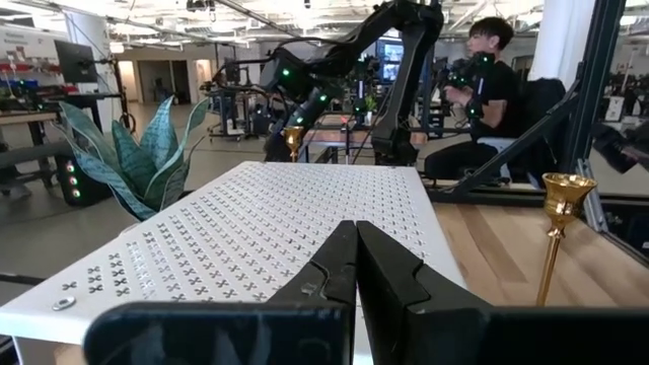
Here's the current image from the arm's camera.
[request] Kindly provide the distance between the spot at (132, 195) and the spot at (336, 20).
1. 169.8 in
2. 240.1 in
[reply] 1
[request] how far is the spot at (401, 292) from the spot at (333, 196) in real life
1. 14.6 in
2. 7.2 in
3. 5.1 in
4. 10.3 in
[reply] 4
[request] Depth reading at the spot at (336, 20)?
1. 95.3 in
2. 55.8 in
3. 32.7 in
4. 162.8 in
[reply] 4
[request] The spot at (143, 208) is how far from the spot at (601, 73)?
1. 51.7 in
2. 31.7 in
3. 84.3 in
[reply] 2
